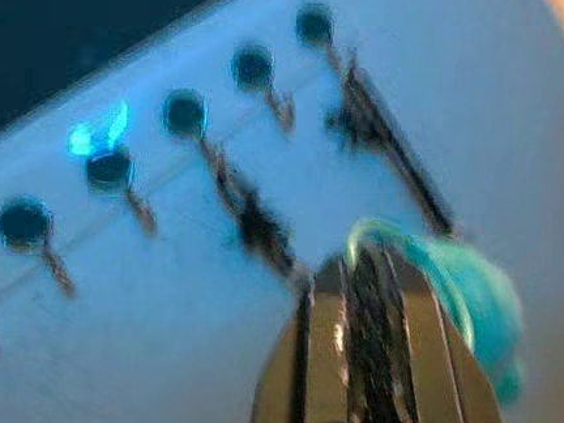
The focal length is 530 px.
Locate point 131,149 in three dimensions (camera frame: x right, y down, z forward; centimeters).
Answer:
(-6.7, -2.8, 23.4)

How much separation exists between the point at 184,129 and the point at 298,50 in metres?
0.071

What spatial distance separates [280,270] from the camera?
0.254 m

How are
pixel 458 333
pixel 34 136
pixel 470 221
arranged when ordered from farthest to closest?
pixel 470 221
pixel 34 136
pixel 458 333

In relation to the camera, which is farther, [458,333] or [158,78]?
[158,78]

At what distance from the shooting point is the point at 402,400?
2.89 inches

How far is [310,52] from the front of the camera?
26.1 cm

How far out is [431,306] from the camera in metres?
0.089

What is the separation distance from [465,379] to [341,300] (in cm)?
2.2

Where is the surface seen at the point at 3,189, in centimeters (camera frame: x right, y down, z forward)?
(-11.5, -0.9, 21.9)

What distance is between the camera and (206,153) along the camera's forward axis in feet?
0.801

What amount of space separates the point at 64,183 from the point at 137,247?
0.136 feet

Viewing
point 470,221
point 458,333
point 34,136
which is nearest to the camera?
point 458,333

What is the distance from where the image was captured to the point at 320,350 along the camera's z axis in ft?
0.260

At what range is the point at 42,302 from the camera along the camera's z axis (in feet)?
0.736

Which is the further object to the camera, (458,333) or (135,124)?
(135,124)

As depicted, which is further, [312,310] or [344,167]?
[344,167]

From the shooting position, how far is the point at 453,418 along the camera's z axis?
0.071 meters

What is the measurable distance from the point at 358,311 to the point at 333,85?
7.71 inches

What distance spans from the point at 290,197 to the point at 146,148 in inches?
2.80

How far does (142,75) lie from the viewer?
0.773 ft

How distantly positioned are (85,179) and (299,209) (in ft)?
0.324

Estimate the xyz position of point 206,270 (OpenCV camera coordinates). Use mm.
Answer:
(-34, 27, 243)
